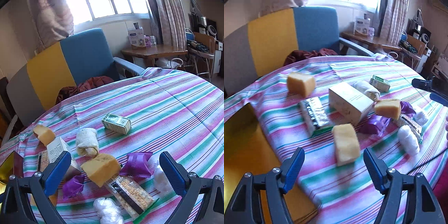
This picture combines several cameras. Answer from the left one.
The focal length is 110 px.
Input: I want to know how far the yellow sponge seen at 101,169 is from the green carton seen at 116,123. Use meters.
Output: It comes to 0.13 m.
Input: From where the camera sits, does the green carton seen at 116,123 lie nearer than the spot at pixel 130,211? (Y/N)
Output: N
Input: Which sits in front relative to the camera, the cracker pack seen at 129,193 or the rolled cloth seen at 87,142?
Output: The cracker pack is nearer the lens.
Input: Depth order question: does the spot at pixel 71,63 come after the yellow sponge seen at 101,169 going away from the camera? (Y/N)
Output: Y
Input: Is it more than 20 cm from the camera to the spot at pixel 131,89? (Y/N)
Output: Y
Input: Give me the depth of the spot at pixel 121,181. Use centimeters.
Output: Its depth is about 16 cm.
